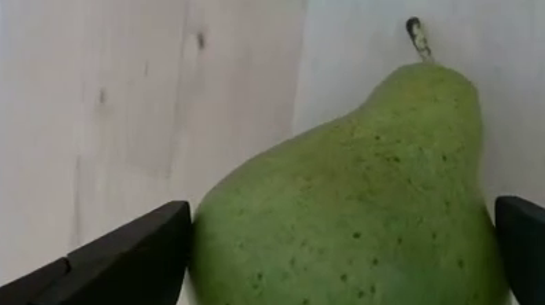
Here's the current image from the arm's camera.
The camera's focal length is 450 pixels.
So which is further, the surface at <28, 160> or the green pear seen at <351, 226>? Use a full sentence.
Comparing how far the surface at <28, 160> and the green pear seen at <351, 226> are from the camera, the farther is the surface at <28, 160>.
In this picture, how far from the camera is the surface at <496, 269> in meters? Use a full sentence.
The camera sees the surface at <496, 269> at a depth of 0.090 metres.
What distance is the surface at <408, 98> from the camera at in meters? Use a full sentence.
The surface at <408, 98> has a depth from the camera of 0.105 metres.
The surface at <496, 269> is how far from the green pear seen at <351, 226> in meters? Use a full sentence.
Between the green pear seen at <351, 226> and the surface at <496, 269>, the distance is 0.033 metres.
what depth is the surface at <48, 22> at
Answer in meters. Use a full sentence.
Looking through the camera, the surface at <48, 22> is about 0.183 metres away.
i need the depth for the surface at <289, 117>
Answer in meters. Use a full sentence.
Measured from the camera, the surface at <289, 117> is 0.153 metres away.
